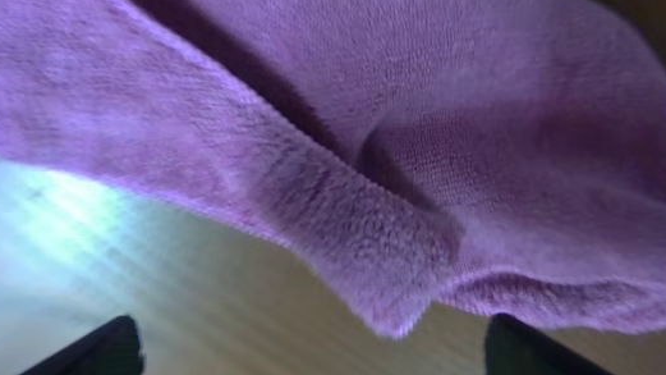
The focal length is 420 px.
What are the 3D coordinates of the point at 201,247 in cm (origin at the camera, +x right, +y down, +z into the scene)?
(-5.2, 2.4, 16.1)

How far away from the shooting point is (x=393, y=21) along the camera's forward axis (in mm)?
138

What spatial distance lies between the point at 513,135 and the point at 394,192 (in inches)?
1.86

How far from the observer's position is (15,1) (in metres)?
0.13

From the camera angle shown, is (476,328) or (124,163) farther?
(476,328)

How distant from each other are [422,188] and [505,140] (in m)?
0.04

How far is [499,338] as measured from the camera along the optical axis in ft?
0.30

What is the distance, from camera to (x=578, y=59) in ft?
0.48

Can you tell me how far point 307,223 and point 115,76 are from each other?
0.08 meters

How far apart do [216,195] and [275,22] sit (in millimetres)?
63

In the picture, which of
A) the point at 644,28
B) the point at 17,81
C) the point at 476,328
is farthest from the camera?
the point at 476,328

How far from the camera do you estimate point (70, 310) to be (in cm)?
16.4

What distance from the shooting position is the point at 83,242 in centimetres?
15.6

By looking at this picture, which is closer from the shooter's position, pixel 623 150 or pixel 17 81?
pixel 17 81

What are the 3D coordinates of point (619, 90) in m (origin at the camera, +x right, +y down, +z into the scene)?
(0.100, -0.034, 0.151)

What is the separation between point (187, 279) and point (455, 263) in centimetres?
10.4

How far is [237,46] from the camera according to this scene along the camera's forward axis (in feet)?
0.45

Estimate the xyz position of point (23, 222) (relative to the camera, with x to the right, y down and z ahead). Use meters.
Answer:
(-0.120, 0.013, 0.152)

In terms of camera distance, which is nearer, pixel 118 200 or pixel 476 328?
pixel 118 200

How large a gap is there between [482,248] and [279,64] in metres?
0.10

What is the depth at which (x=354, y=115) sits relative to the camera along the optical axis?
14.5 centimetres

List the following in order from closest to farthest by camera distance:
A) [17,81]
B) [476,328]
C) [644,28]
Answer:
[17,81] < [644,28] < [476,328]

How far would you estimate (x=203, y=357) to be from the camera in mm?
176
